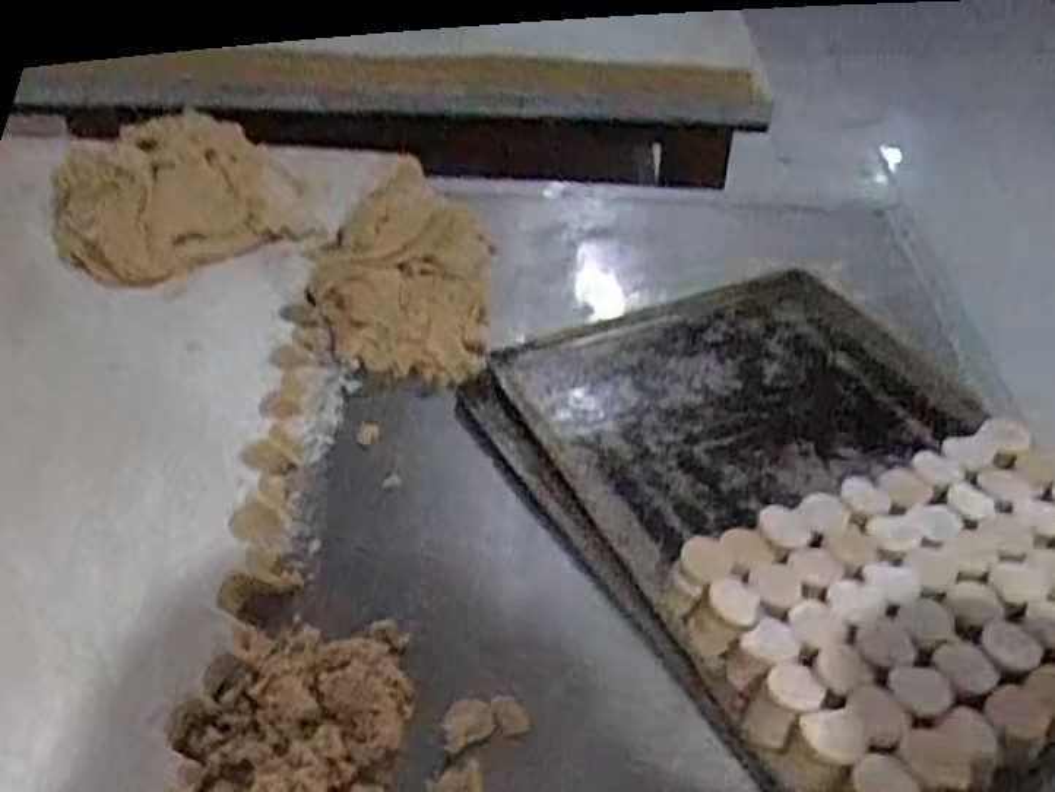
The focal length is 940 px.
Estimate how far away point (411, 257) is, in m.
0.851
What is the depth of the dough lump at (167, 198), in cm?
83.0
